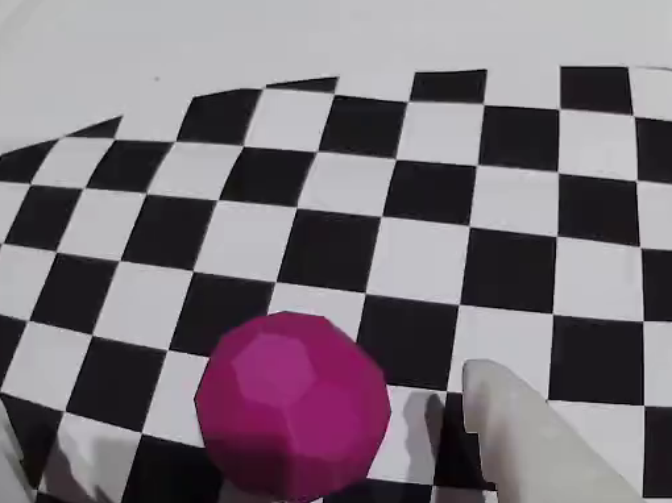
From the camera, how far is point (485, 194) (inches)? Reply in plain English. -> Measured from the camera, point (485, 194) is 6.5 in away.
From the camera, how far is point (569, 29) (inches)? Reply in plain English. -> Measured from the camera, point (569, 29) is 7.7 in away.
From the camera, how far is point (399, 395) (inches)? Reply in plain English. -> Measured from the camera, point (399, 395) is 5.5 in away.
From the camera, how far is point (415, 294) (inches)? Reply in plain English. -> Measured from the camera, point (415, 294) is 6.0 in away.
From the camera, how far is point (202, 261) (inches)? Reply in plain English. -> Measured from the camera, point (202, 261) is 6.5 in away.
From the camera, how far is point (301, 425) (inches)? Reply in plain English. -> Measured from the camera, point (301, 425) is 4.3 in away.
